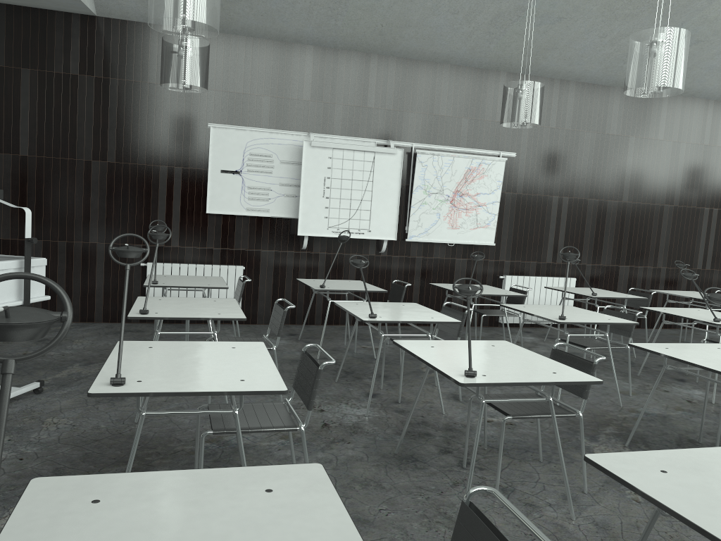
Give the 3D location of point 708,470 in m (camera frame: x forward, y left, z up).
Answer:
(1.79, -1.00, -0.57)

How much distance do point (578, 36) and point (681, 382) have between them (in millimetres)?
3990

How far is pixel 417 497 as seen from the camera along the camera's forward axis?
9.87 ft

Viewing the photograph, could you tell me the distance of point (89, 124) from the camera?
6.63m

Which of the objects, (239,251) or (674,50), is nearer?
(674,50)

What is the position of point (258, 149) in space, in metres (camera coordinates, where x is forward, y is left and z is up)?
(7.09, 1.16, 1.37)

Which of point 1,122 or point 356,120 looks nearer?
point 1,122

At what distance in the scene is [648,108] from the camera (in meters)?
8.47

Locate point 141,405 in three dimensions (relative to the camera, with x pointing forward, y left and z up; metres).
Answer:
(4.12, 1.44, -0.89)

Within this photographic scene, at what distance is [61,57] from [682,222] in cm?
814

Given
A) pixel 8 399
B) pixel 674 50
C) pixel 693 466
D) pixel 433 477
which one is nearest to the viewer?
pixel 8 399

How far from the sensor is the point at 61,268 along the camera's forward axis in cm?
669

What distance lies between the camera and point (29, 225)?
12.8ft

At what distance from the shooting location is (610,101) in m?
8.31

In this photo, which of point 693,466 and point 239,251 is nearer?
point 693,466

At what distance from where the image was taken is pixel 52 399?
4123mm

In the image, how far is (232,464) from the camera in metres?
3.26

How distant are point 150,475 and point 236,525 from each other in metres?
0.33

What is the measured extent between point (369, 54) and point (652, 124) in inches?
160

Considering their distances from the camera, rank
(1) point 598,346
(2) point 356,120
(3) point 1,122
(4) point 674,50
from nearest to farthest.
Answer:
(4) point 674,50
(1) point 598,346
(3) point 1,122
(2) point 356,120

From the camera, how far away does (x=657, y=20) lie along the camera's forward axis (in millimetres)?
6866

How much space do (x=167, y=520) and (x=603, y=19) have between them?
710cm

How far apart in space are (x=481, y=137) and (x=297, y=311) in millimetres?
3170
